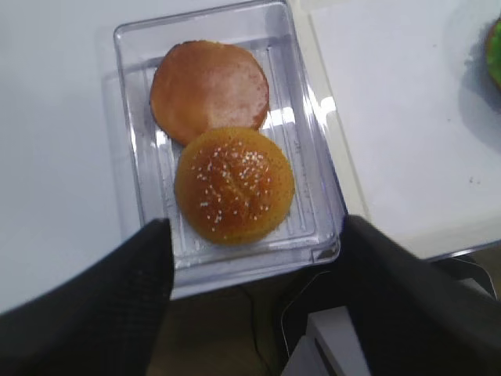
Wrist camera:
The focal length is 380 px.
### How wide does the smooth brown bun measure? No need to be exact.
Approx. 0.09 meters

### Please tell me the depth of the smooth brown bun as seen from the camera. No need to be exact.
Approx. 0.31 meters

